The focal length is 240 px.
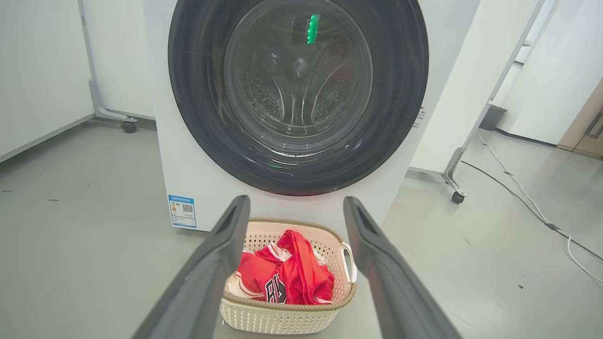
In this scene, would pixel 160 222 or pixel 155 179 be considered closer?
pixel 160 222

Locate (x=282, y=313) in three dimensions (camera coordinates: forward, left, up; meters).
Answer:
(0.385, 0.032, -0.244)

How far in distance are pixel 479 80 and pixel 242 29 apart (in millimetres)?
1152

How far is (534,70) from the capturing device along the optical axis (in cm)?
249.5

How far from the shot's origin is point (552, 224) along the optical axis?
1.19 meters

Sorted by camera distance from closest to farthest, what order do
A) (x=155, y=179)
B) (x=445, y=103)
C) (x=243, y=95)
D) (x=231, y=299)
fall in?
(x=231, y=299) < (x=243, y=95) < (x=155, y=179) < (x=445, y=103)

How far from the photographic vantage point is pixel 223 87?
0.51 metres

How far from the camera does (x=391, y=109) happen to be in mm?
484

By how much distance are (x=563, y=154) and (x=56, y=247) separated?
15.720 ft

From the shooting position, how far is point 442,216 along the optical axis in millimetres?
1040

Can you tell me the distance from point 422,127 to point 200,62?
1.588 feet

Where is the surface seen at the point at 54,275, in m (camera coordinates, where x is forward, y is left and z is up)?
(0.454, 0.517, -0.221)

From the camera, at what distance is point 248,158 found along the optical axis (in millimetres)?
543

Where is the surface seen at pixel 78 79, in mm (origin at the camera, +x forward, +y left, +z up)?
(955, 928, 379)

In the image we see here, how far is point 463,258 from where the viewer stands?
0.82 metres

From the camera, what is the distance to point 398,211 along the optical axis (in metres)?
1.00

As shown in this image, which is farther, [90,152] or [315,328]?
[90,152]

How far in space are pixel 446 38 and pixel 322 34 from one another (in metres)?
0.23

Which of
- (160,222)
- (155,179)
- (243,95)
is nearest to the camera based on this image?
(243,95)

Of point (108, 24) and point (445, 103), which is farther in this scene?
point (445, 103)

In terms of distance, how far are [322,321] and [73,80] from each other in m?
1.27

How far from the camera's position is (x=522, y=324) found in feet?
2.02

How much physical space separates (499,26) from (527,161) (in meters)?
1.86
